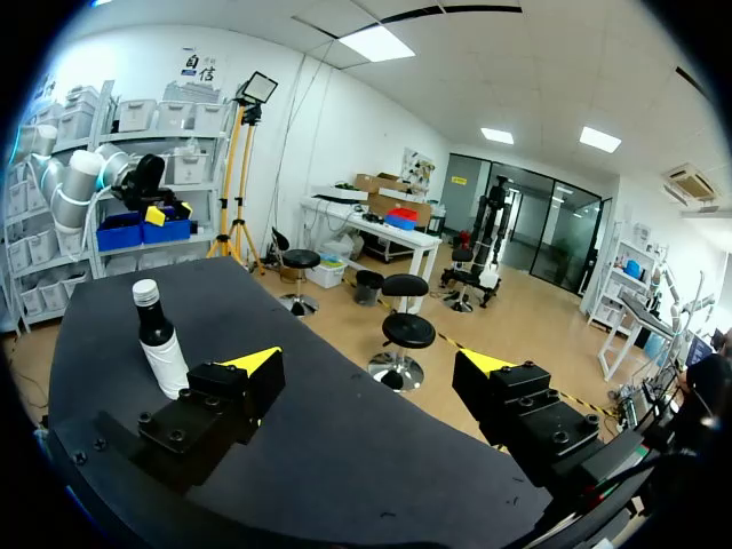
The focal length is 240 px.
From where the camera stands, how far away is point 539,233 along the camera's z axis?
474.0 centimetres

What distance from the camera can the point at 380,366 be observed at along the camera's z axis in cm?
154.8

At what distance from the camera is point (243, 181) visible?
1.836 m

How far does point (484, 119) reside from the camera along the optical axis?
3.233 meters

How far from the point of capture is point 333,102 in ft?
8.411

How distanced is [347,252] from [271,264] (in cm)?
101.9

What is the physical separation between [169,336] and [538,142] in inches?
205.67

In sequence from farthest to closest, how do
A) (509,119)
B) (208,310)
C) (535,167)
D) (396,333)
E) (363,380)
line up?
(535,167)
(509,119)
(396,333)
(208,310)
(363,380)

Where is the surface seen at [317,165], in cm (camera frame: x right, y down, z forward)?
(-70.5, -136.6, 287.4)

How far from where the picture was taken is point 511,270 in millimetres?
5018

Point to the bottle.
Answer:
(157, 343)

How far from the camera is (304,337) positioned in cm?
51.2

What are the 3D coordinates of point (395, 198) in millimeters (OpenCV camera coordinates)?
(337, -1032, 3348)

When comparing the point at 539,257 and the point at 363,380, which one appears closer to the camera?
the point at 363,380

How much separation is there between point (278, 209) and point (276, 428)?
280.4cm

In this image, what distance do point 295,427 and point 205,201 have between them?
7.838 feet

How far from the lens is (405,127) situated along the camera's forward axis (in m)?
3.890

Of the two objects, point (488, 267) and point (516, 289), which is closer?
point (488, 267)
